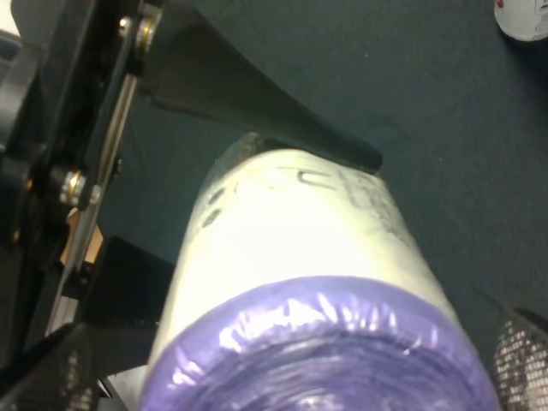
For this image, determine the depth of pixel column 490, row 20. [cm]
From the viewpoint of this photo, pixel column 490, row 20 is 40 cm away.
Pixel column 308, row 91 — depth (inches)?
The z-distance from the camera to pixel column 308, row 91 is 18 in.
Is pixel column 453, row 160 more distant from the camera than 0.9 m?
no
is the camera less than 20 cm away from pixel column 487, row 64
no
